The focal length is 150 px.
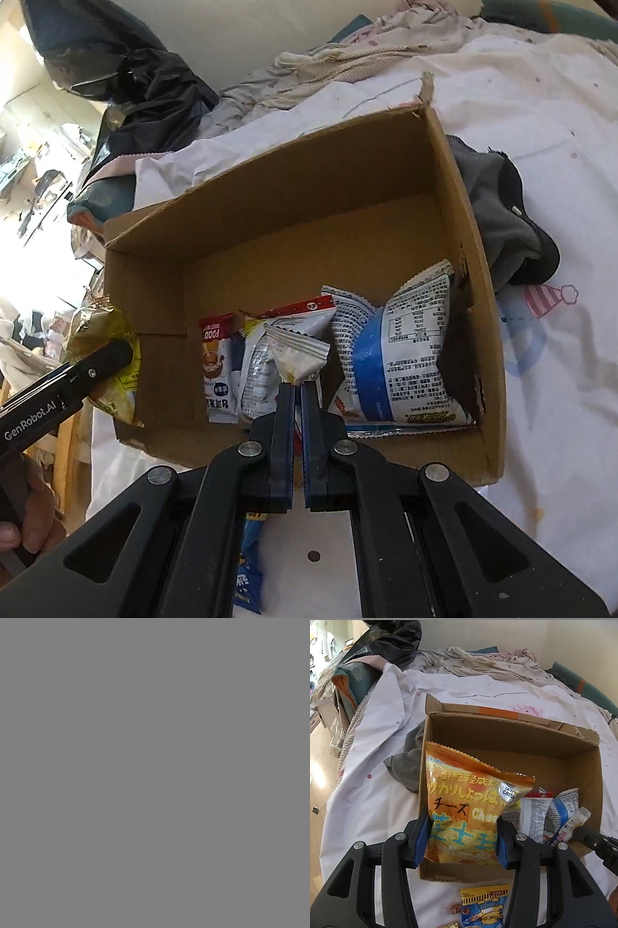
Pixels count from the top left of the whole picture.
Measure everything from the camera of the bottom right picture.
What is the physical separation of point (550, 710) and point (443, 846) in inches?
24.88

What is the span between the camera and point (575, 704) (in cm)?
53.6

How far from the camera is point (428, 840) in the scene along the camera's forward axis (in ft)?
0.315

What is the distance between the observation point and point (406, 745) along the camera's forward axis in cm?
30.5

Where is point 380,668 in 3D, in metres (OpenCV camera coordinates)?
(-0.263, -0.338, 0.319)

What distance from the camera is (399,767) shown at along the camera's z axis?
247 millimetres

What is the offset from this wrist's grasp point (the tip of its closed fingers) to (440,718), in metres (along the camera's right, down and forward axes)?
(-0.023, -0.095, 0.022)

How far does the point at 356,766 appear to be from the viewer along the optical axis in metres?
0.248

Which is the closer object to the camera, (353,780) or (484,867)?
(484,867)

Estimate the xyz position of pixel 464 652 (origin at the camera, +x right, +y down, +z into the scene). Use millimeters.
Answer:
(13, -888, 799)

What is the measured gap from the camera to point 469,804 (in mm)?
92

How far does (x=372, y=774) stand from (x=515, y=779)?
0.951 feet

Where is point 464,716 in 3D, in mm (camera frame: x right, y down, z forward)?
(1, -62, 150)

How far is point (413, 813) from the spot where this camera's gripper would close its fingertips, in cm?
14.4

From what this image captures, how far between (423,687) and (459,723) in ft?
1.300

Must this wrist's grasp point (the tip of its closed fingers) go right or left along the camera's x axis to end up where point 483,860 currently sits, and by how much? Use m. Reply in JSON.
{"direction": "right", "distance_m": 0.019}

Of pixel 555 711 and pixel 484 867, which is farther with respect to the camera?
pixel 555 711

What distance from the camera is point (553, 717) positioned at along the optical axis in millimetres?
447

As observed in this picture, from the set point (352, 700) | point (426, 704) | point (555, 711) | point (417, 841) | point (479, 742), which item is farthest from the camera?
point (555, 711)

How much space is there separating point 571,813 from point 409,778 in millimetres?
291

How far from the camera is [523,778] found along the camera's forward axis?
99mm

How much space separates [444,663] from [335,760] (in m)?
1.115

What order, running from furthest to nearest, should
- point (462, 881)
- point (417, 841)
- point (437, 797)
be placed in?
point (462, 881)
point (437, 797)
point (417, 841)

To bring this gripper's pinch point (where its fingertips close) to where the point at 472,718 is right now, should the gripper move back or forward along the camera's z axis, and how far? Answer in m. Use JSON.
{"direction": "forward", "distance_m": 0.022}

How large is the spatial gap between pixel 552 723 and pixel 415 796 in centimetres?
37.4

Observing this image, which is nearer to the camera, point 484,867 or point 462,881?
point 462,881

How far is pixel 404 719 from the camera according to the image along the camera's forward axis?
36.6 centimetres
